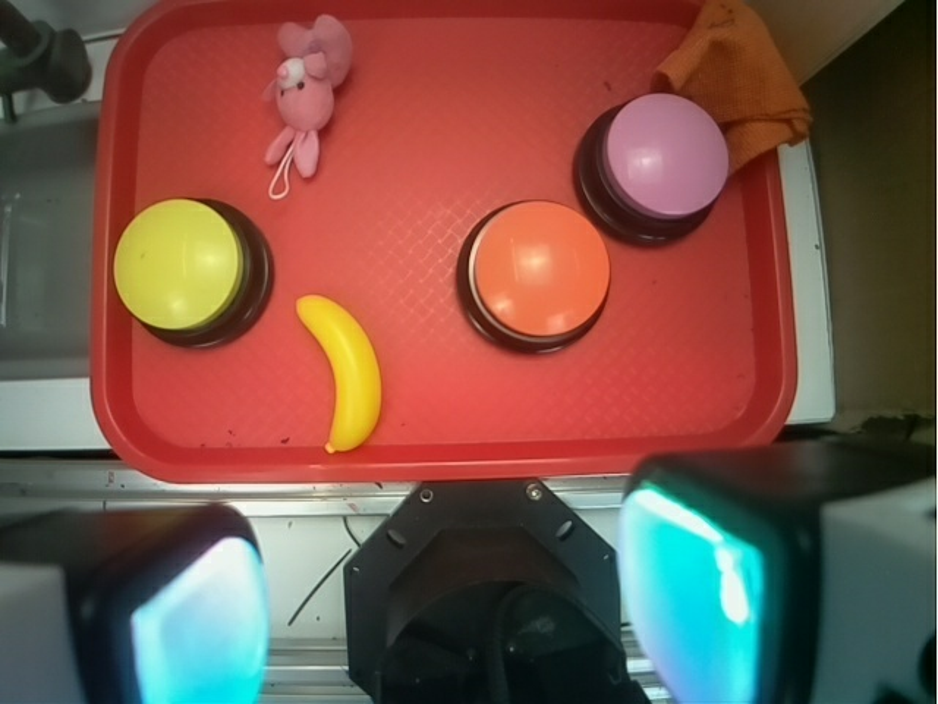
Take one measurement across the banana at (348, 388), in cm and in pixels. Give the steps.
Real span ~ 8.2 cm
Opposite edges: (329, 299), (360, 443)
Span in pixels = sqrt((360 - 329)**2 + (443 - 299)**2) = 147 px
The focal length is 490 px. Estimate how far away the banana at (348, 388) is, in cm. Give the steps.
Distance = focal length * real span / span in pixels = 490 * 8.2 / 147 = 27.3 cm
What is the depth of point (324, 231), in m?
0.284
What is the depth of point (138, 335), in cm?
27.9
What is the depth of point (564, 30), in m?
0.295
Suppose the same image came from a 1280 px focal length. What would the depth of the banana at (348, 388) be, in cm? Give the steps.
Distance = focal length * real span / span in pixels = 1280 * 8.2 / 147 = 71.4 cm
